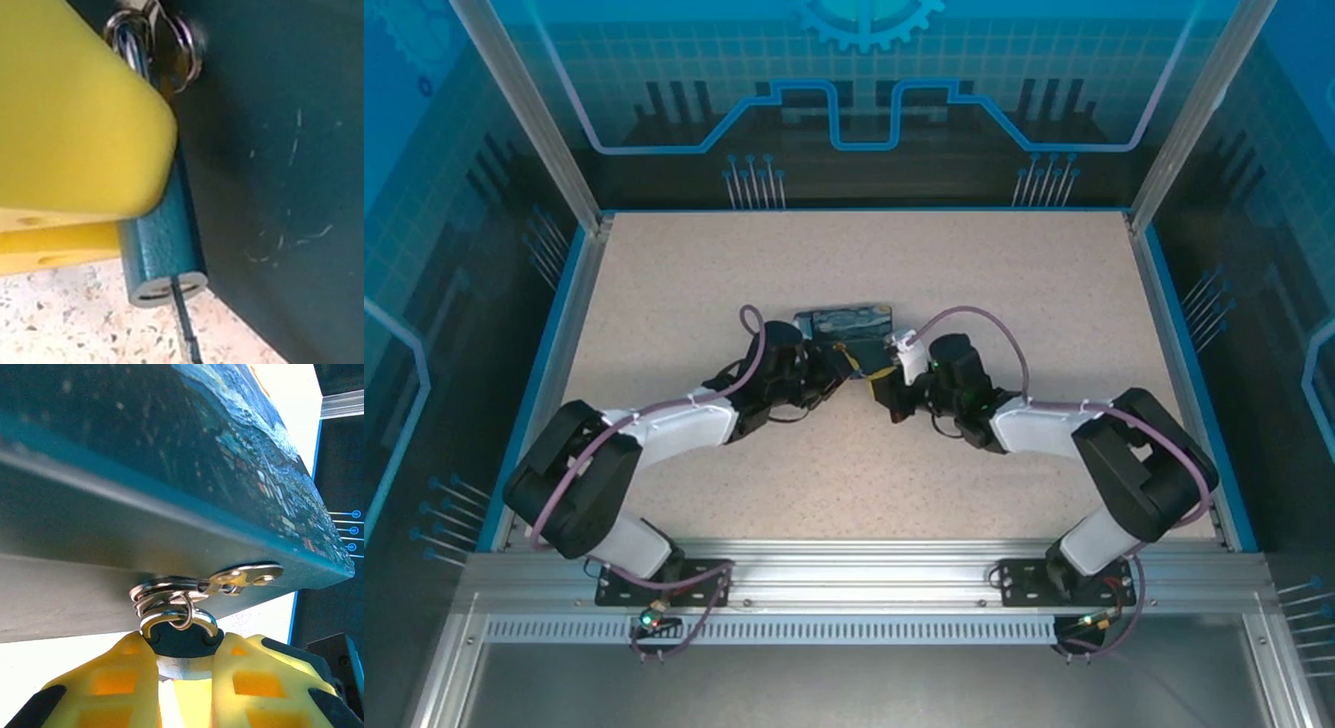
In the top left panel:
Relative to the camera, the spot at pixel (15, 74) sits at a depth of 3 inches.
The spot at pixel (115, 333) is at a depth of 8 inches.
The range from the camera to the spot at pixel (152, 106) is 4 inches.
